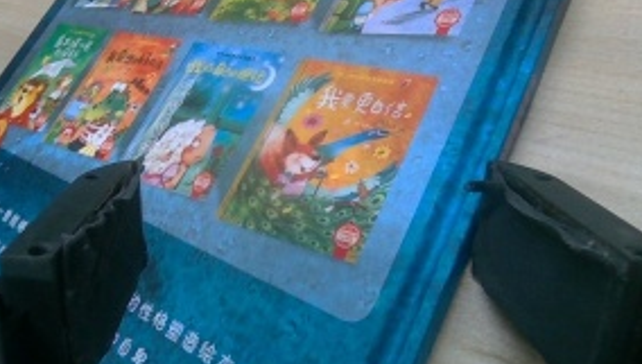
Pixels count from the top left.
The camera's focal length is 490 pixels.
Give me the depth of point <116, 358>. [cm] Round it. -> 11 centimetres
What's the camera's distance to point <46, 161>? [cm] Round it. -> 16 centimetres
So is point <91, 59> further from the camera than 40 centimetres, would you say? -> nope
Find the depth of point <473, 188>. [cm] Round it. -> 9 centimetres
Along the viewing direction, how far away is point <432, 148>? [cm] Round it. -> 11 centimetres
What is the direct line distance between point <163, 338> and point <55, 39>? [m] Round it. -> 0.15 metres
